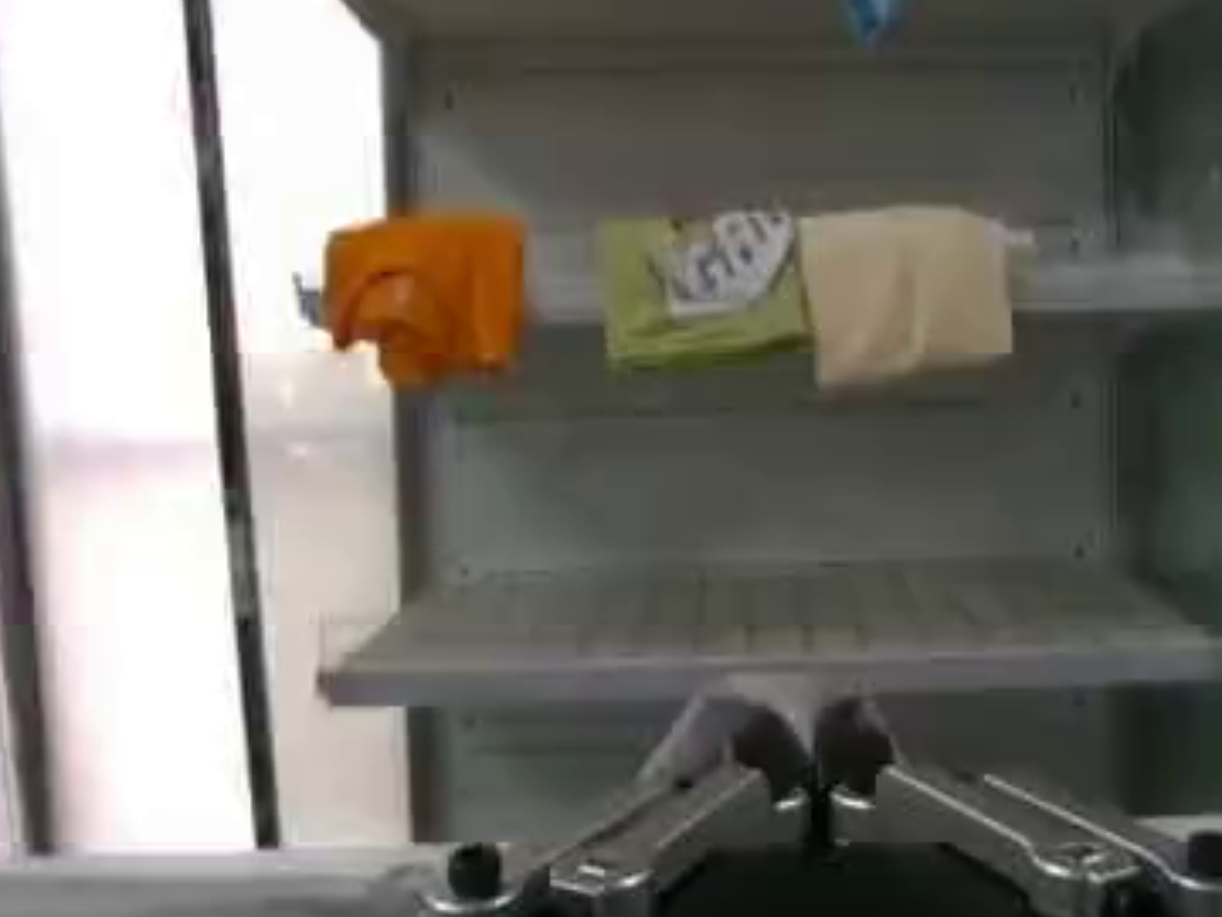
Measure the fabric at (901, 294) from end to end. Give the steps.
True size ≈ 18.4 cm
Edge pixels: (809, 304), (1005, 283)
Size in the image = √((1005 − 809)² + (304 − 283)²) = 197 px
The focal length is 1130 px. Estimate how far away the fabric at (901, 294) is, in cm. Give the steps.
Depth = focal length × true size ÷ size in the image = 1130 × 18.4 ÷ 197 = 105.5 cm
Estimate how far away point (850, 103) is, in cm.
141.4
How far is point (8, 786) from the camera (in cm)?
173.9
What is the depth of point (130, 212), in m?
1.628
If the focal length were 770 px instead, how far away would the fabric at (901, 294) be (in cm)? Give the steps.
Depth = focal length × true size ÷ size in the image = 770 × 18.4 ÷ 197 = 71.9 cm
